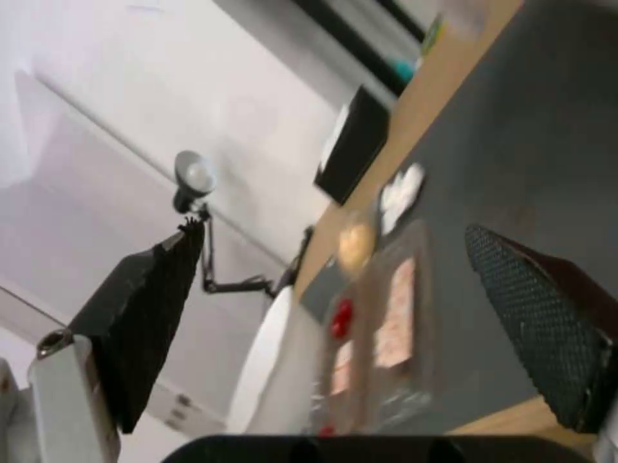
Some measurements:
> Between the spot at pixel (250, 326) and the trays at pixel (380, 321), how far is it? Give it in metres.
It's about 1.163 m.
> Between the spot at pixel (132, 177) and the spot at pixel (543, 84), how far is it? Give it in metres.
It's about 1.235 m.
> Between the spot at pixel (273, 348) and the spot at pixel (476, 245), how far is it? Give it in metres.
It's about 0.615 m.
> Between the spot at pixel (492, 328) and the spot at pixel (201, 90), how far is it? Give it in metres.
It's about 0.897 m.
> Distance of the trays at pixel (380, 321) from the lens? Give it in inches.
16.4 in.
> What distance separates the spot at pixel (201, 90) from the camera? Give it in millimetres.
It's roughly 923 mm from the lens.
